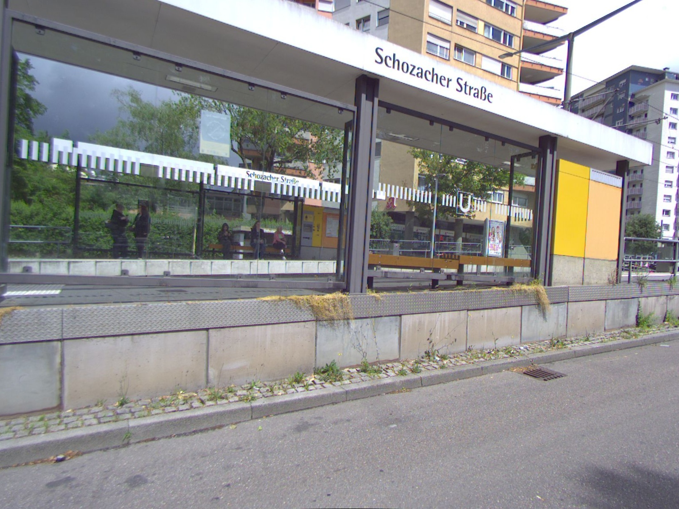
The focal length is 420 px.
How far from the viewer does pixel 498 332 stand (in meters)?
6.28

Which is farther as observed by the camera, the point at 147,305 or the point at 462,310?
the point at 462,310

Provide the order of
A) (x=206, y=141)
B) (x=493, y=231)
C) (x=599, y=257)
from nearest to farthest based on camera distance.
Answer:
(x=206, y=141) → (x=599, y=257) → (x=493, y=231)

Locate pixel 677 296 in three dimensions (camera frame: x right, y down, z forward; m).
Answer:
(7.70, 0.92, 9.22)

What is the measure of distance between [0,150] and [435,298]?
495 centimetres

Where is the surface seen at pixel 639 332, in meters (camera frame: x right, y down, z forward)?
(5.47, 1.37, 7.40)

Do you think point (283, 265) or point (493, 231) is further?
point (493, 231)

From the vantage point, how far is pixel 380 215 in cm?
2953

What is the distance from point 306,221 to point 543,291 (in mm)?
11102

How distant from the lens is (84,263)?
37.0ft

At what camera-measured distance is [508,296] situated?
20.9 ft

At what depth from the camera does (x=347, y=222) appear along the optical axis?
5049 mm

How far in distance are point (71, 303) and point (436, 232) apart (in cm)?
3794

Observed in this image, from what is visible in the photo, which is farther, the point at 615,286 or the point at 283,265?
the point at 283,265

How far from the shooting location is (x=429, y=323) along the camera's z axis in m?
5.58

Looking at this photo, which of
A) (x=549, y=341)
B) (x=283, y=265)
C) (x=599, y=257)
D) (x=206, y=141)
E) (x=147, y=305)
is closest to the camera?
(x=147, y=305)

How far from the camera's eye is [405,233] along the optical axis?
34.1 metres

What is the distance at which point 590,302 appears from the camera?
7.49 meters

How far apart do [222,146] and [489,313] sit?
4.40m

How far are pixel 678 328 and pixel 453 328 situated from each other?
18.0ft

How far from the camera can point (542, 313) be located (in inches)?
270

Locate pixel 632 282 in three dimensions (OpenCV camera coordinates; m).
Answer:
(5.90, 0.53, 8.19)

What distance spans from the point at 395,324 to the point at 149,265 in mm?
9068
